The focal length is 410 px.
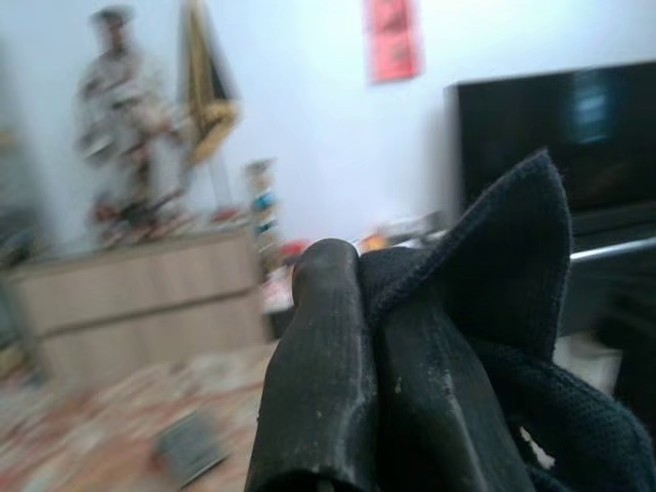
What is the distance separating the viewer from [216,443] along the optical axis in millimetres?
495

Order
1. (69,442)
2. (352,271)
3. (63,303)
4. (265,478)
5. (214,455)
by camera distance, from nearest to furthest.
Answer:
(265,478) → (352,271) → (214,455) → (69,442) → (63,303)

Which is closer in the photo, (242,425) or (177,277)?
(242,425)

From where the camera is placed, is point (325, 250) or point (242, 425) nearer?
point (325, 250)

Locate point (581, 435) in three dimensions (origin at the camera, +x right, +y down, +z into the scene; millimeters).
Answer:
(42, 31, 69)

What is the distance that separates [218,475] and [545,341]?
0.463 meters

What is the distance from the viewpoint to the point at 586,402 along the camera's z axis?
0.069 m

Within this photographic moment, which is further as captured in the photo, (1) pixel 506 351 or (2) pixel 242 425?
(2) pixel 242 425

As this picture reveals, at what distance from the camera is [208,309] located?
1.009 m

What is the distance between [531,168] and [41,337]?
3.681 ft

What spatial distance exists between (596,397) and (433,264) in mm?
35

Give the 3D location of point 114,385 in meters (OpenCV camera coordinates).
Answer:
(-0.374, 0.234, 0.694)

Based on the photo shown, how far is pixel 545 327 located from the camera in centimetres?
7.3

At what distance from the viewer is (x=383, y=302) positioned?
68 millimetres

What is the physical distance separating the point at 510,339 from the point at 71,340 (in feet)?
3.573

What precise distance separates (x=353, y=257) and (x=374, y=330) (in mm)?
28

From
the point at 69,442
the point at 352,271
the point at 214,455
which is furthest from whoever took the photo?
the point at 69,442

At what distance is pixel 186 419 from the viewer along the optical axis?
552 mm

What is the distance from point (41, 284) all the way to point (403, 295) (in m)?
1.064

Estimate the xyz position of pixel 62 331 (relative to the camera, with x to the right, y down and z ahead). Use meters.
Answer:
(-0.621, 0.189, 0.929)

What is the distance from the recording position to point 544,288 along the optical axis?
0.238ft

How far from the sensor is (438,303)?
0.228 ft

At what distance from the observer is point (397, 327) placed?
0.064 m
